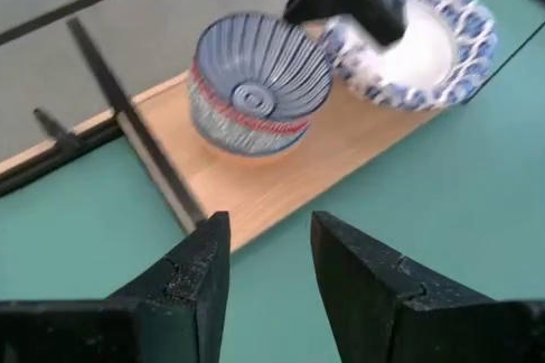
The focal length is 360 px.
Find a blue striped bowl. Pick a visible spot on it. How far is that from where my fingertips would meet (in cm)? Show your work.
Where the fingertips would meet: pixel (272, 229), depth ≈ 11.0 cm
Blue striped bowl: pixel (261, 75), depth ≈ 33.3 cm
Forward = object depth - fingertip depth = 33.3 - 11.0 = 22.3 cm
Right of the fingertips ≈ 1.1 cm
Down from the fingertips ≈ -10.1 cm
Distance = √(forward² + right² + down²) = √(22.3² + 1.1² + (-10.1)²) = 24.5 cm
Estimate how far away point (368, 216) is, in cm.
41.9
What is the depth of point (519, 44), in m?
0.537
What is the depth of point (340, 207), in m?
0.423
